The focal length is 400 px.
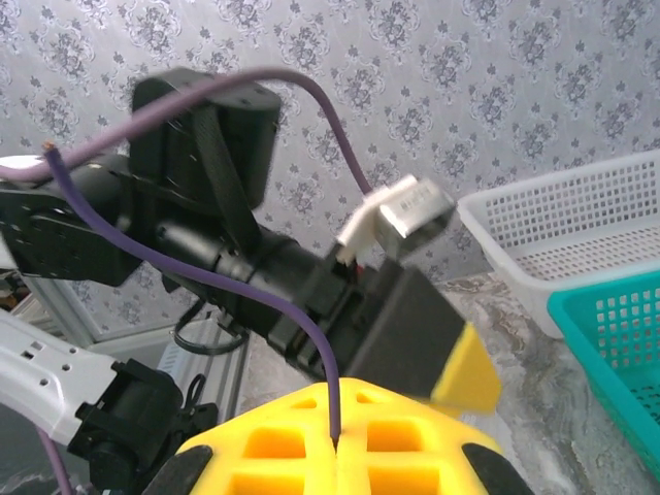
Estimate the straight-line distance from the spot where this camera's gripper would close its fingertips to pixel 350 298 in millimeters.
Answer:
89

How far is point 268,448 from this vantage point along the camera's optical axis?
0.239 ft

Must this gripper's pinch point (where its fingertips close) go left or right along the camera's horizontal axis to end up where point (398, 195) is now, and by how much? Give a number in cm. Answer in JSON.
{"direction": "right", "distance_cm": 3.7}

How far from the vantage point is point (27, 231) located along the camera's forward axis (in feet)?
0.681

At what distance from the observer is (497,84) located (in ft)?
1.764

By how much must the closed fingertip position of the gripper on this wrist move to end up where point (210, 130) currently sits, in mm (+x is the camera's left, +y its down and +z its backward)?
(53, -86, -78)

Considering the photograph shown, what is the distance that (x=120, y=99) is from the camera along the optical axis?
52.6 centimetres

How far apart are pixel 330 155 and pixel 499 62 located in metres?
0.254

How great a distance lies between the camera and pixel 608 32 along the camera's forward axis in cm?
51.4

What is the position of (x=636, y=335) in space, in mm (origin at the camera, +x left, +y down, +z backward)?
(-295, 85, -385)

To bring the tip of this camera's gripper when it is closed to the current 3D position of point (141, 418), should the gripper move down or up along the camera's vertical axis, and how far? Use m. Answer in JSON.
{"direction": "down", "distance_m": 0.110}

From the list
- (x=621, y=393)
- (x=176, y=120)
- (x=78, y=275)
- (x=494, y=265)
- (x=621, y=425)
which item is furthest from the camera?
(x=494, y=265)

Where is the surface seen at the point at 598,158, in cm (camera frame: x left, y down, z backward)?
(-39.8, -13.4, -59.4)

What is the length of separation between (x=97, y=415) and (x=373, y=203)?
0.282 m

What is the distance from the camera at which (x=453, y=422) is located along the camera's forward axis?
71mm

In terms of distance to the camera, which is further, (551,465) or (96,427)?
(551,465)

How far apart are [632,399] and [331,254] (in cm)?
24.1

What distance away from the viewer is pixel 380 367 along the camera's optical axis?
0.158 meters

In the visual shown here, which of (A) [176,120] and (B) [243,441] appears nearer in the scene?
(B) [243,441]

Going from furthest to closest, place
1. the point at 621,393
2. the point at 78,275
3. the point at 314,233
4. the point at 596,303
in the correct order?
the point at 314,233, the point at 596,303, the point at 621,393, the point at 78,275

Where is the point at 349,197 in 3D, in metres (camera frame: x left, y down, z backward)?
(-0.026, -0.076, -0.605)

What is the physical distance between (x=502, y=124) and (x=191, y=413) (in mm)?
561

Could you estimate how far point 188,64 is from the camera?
20.07 inches

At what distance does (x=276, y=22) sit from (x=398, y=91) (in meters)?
0.177

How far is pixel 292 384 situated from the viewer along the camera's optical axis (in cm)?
50.4

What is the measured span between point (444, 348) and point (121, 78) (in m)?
0.540

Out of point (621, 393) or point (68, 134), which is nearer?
point (621, 393)
